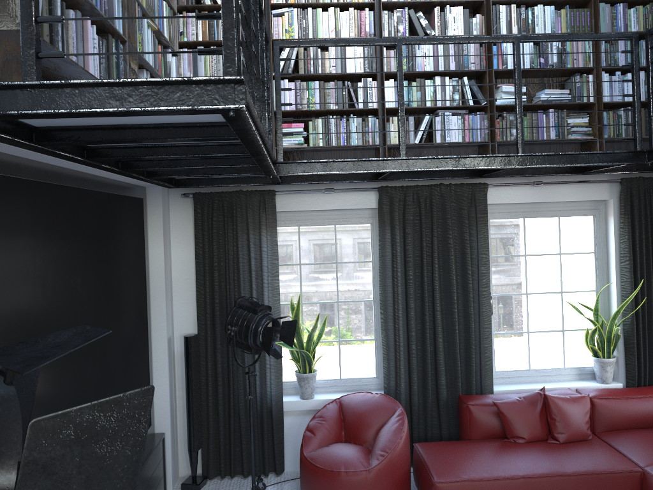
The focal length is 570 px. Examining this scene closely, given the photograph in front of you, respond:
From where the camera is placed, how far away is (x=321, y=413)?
4.47 meters

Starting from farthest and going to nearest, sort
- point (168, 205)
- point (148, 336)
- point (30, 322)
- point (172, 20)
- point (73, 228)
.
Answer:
point (168, 205) > point (148, 336) > point (172, 20) > point (73, 228) > point (30, 322)

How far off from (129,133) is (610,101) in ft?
13.2

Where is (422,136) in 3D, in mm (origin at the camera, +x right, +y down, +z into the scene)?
(789, -702, 4643)

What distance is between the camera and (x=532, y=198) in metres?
4.91

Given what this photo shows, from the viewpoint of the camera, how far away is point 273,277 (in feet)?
15.4

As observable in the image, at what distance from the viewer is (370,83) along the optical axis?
457cm

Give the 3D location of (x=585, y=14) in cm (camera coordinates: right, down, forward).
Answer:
(214, -171, 466)

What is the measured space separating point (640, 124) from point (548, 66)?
959 millimetres

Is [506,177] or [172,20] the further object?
[506,177]

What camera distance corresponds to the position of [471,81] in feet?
15.1

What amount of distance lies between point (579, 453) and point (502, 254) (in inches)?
67.3

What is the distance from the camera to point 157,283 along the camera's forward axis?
14.8ft

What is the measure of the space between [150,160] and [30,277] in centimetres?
103

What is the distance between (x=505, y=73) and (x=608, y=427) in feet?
9.75

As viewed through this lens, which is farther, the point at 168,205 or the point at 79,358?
the point at 168,205

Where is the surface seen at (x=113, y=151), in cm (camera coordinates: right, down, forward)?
(-104, -35, 278)

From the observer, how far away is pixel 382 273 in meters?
4.78

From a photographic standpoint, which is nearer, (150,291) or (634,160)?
(634,160)

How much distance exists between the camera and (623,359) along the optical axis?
4940mm

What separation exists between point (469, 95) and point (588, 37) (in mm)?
970

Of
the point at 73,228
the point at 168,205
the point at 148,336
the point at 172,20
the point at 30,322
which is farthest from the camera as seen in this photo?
the point at 168,205

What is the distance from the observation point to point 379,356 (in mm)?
4957
